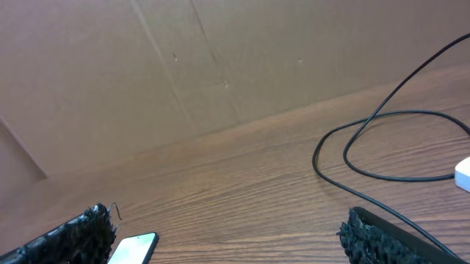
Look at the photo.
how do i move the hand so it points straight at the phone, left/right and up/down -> You'd go 6.1 inches to the left and 10.0 inches down.
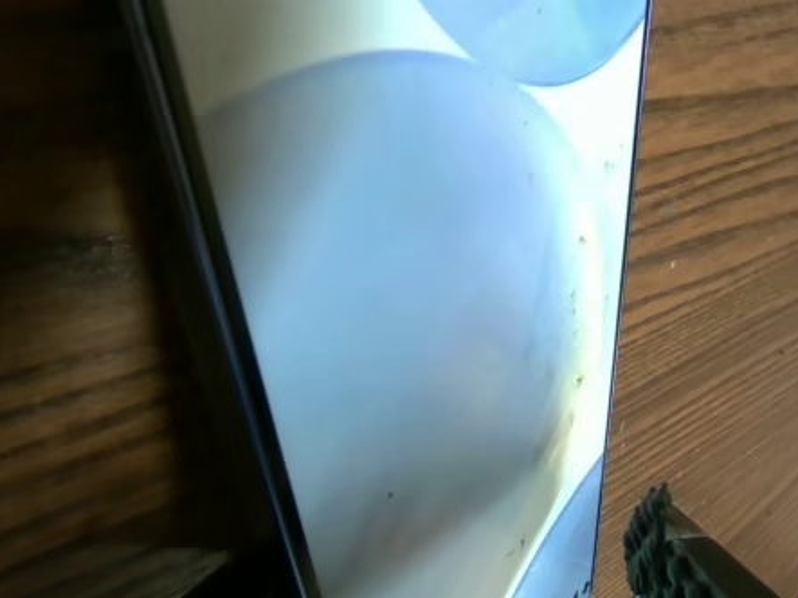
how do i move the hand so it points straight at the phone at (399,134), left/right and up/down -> You'd go 0.2 inches to the left and 2.4 inches up.
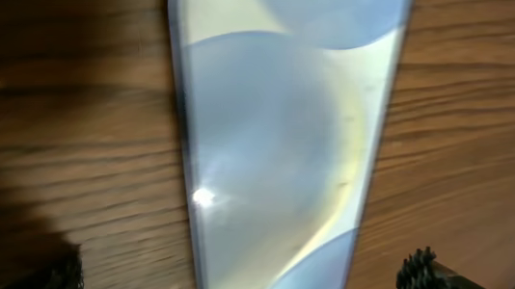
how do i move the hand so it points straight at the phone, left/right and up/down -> You'd go 0.6 inches to the right and 2.4 inches up.
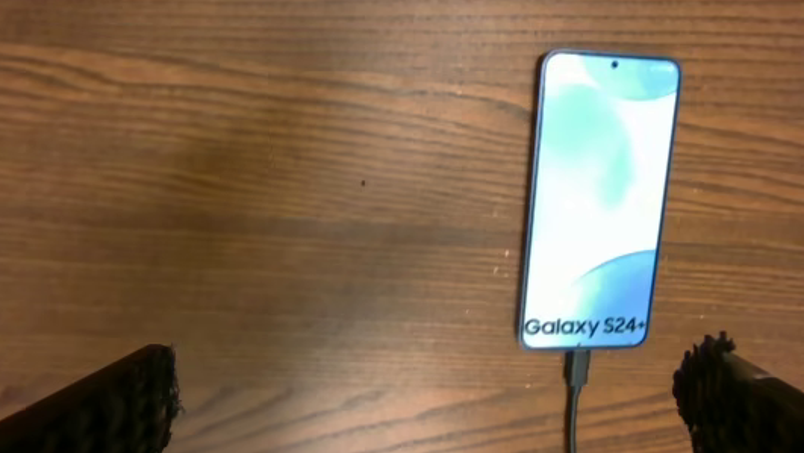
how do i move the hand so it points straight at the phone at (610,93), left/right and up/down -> You'd go 3.9 inches to the right and 0.5 inches up.
